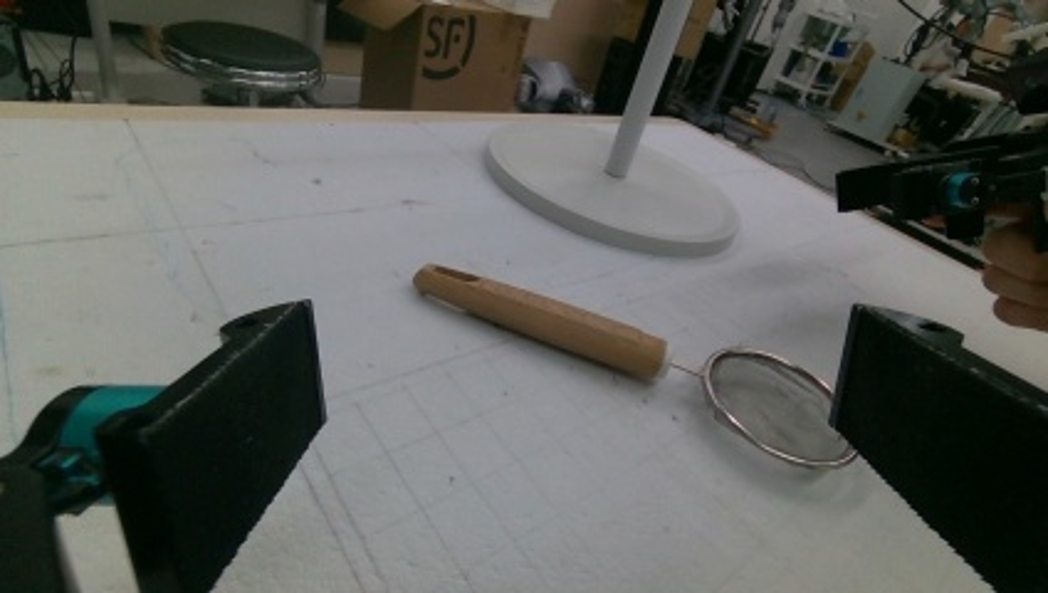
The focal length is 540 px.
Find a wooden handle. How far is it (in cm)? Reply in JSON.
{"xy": [569, 327], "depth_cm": 24.4}
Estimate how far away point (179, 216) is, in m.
0.261
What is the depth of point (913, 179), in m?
0.255
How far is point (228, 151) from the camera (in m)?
0.326
